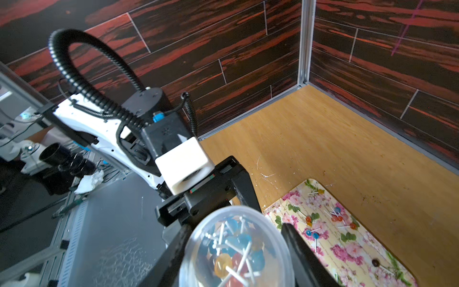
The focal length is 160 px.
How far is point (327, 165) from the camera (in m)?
0.540
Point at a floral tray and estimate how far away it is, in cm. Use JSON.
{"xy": [352, 255], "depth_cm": 38.5}
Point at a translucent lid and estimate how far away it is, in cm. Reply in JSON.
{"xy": [243, 236], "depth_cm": 8.9}
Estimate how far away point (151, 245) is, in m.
0.528
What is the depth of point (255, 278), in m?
0.080
